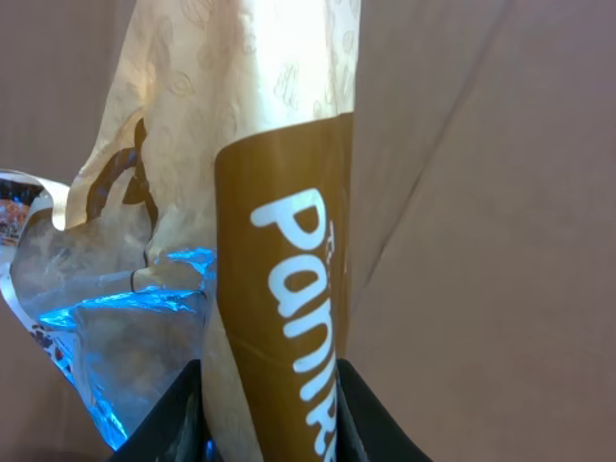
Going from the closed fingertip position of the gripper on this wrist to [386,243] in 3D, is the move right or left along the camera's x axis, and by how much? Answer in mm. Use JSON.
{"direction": "right", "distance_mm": 43}

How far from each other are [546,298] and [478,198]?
64mm

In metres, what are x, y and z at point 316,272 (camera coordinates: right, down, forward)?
(0.001, 0.006, 0.063)

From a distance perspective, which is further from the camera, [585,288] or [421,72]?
[585,288]

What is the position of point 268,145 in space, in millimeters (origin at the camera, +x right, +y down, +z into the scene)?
(-5, -12, 56)

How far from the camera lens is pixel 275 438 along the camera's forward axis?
6.6 centimetres

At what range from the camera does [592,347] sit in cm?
21.8

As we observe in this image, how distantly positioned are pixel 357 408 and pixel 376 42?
5.38 inches

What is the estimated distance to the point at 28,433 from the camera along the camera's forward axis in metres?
0.250

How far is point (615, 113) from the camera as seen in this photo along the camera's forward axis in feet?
0.565

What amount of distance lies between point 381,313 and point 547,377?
0.096 m

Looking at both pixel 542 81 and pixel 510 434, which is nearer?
pixel 542 81

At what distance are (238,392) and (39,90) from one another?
0.544 feet

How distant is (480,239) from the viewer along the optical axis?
194 millimetres

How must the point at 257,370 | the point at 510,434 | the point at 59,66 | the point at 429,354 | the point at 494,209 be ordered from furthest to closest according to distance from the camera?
the point at 510,434
the point at 429,354
the point at 494,209
the point at 59,66
the point at 257,370

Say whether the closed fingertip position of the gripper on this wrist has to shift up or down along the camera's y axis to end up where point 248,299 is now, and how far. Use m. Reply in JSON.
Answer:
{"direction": "up", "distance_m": 0.024}

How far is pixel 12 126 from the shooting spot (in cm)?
17.1

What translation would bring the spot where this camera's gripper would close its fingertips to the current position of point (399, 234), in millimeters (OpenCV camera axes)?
(49, -33, 98)

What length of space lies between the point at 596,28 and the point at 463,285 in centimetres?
11.4

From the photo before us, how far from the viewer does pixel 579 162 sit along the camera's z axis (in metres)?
0.180

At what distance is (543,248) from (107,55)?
0.674 ft

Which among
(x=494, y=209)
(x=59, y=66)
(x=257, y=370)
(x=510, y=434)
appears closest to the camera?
(x=257, y=370)

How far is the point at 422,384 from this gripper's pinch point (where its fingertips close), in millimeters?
158

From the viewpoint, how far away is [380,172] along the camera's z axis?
7.12 inches

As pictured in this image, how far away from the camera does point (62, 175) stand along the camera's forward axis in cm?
18.0

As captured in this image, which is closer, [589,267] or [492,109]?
[492,109]

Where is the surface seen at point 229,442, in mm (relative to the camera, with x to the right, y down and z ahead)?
(-14, 37, 72)
